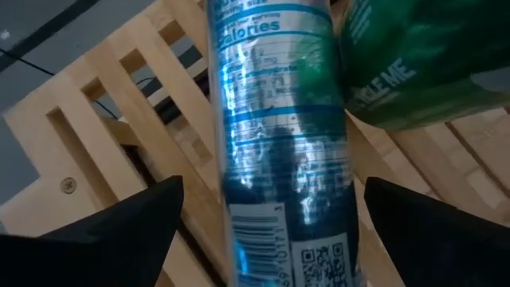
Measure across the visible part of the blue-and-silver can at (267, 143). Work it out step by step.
Real span ≈ 4.5 cm
Endpoints: (218, 149), (347, 136)
Apparent span = sqrt((347 - 218)^2 + (149 - 136)^2) = 130 px
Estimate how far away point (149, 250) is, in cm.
7.7
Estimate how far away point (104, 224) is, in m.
0.063
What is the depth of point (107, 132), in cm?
14.0
